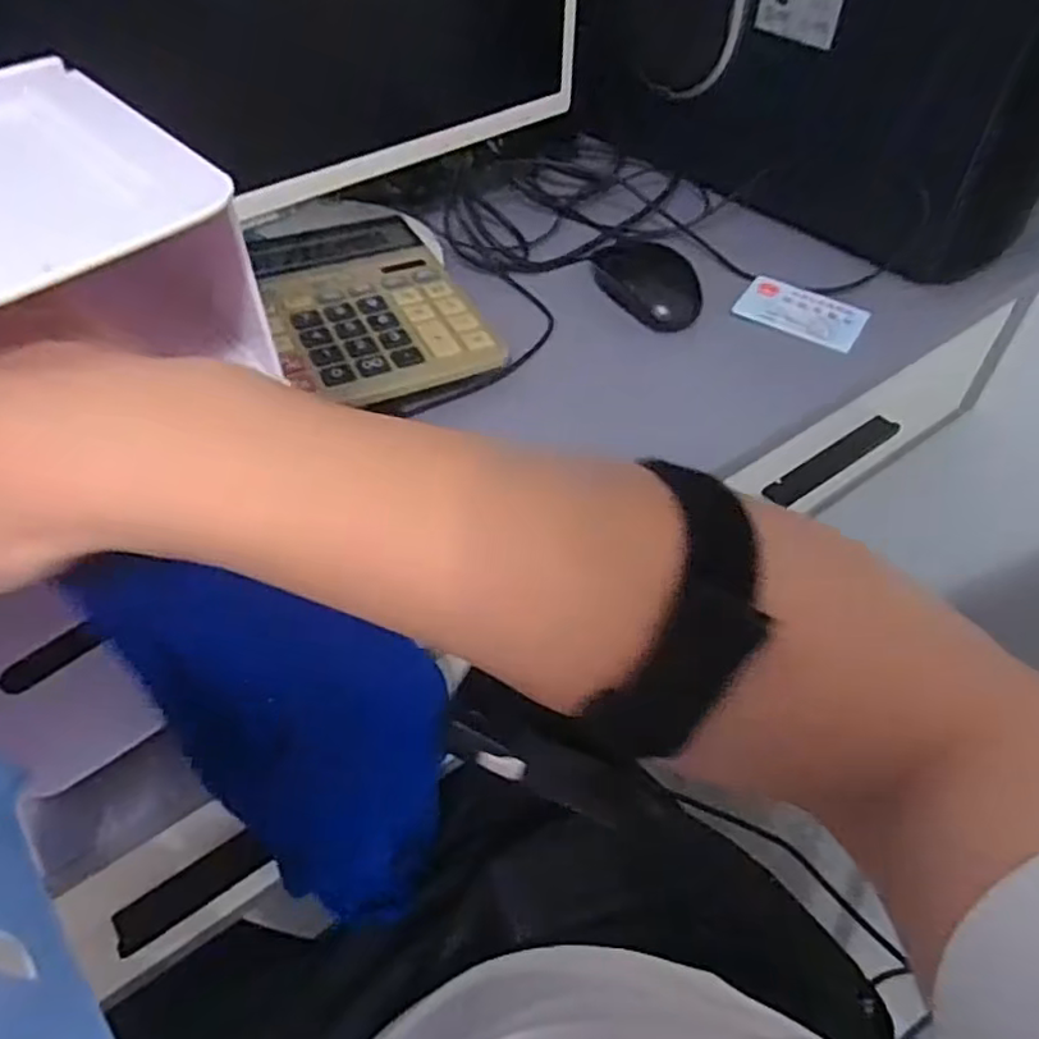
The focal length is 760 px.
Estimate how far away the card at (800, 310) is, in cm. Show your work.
Edges: (741, 294), (859, 335)
Real size ≈ 8.9 cm
Size in pixels = √((859 - 741)² + (335 - 294)²) = 125 px
Distance = focal length · real size / size in pixels = 760 · 8.9 / 125 = 54.1 cm
